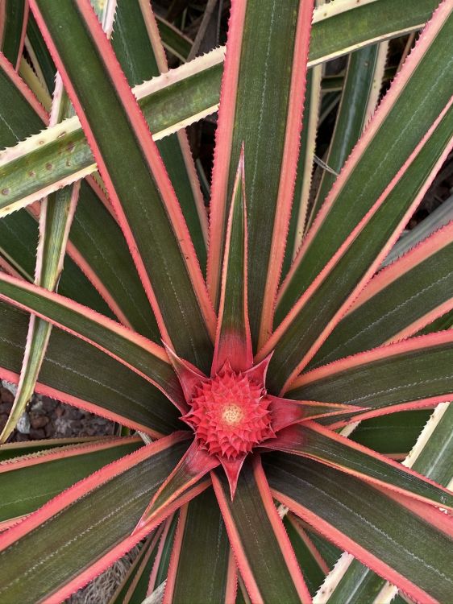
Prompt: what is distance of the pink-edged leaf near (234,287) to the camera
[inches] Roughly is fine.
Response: 18 in

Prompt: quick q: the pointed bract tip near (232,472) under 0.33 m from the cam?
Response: No

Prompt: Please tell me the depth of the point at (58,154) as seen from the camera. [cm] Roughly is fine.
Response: 48 cm

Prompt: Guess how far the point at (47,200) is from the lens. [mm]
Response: 489 mm

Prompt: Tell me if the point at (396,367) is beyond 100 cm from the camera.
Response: No

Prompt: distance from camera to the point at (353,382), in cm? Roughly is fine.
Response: 49 cm

